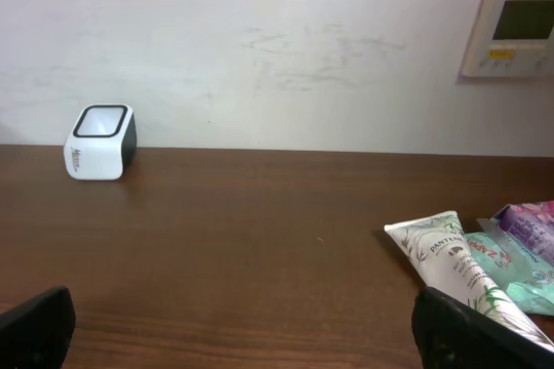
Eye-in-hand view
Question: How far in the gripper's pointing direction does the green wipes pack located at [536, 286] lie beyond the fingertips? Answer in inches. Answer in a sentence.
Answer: Along the tool axis, the green wipes pack located at [536, 286] sits beyond the tool tip by 5.7 in.

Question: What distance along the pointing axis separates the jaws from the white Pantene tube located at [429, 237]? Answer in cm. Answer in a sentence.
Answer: The along-axis distance from the fingertips to the white Pantene tube located at [429, 237] works out to 21.1 cm.

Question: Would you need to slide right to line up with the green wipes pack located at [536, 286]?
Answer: yes

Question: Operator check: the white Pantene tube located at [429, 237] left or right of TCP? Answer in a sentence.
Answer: In this image, the white Pantene tube located at [429, 237] sits on the gripper's right.

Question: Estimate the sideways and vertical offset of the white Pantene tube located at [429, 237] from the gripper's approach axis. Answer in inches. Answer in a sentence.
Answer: It's 7.5 in right and 4.6 in down in the gripper's frame.

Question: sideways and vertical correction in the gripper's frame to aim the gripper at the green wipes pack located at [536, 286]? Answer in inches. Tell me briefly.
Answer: Shift 9.8 in right and 4.8 in down.

